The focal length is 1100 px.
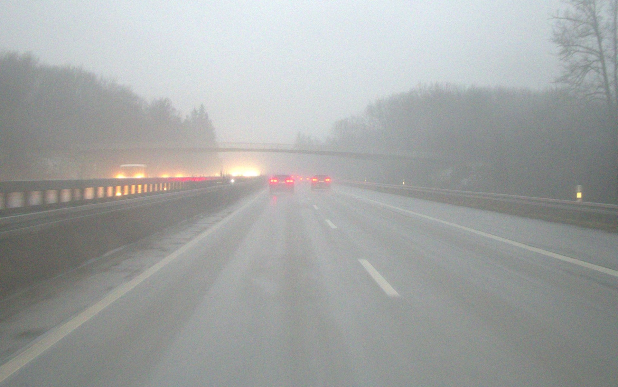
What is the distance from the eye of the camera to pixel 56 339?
393 inches

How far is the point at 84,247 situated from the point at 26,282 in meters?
3.66

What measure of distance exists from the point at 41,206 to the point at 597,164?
22821 millimetres

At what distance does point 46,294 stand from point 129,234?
8.58 m

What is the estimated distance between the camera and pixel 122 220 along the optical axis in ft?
73.8

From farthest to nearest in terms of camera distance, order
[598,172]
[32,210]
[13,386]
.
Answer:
[598,172]
[32,210]
[13,386]

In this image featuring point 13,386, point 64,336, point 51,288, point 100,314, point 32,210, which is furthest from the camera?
point 32,210

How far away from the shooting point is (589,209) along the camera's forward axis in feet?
120

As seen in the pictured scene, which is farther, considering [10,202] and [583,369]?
[10,202]

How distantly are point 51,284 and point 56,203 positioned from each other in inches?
254

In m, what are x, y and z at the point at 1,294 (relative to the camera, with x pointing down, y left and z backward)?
(1.09, 3.19, -11.51)

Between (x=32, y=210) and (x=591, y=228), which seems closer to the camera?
(x=32, y=210)

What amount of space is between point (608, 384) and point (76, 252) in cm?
939

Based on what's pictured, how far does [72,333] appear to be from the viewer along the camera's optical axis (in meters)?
10.6

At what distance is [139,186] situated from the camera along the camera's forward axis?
1204 inches

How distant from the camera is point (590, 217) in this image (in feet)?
120

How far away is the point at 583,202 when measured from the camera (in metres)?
36.7

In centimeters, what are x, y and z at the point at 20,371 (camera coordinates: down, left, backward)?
(138, 220, -847)

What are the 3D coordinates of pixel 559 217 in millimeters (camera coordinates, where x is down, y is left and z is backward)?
(914, -8489, -37000)

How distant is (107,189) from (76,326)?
14.5 metres

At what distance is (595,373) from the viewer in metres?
8.51

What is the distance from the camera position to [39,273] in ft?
44.2

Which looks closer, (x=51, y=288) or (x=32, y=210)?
(x=51, y=288)
